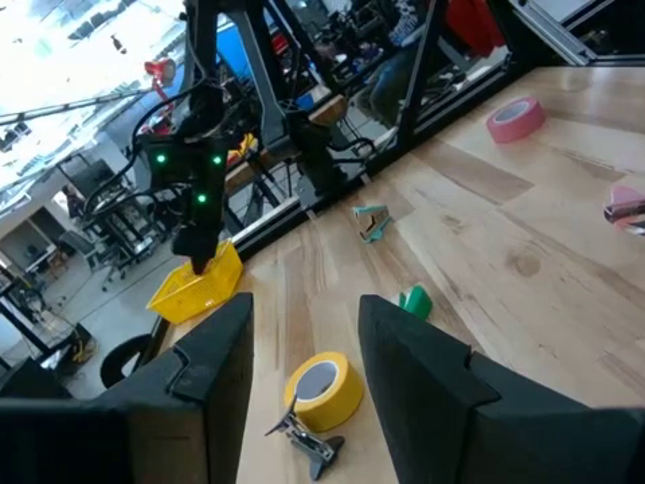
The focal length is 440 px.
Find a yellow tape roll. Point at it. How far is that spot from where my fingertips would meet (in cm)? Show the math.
Where the fingertips would meet: pixel (313, 322), depth ~ 11.0 cm
Yellow tape roll: pixel (325, 382), depth ~ 35.0 cm
Forward = object depth - fingertip depth = 35.0 - 11.0 = 24.0 cm
Right of the fingertips ~ 3.2 cm
Down from the fingertips ~ 9.0 cm
Total distance = sqrt(forward**2 + right**2 + down**2) = sqrt(24.0**2 + 3.2**2 + 9.0**2) = 25.8 cm
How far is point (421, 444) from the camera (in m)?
0.075
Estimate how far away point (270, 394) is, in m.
0.423
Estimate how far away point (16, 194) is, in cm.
414.4
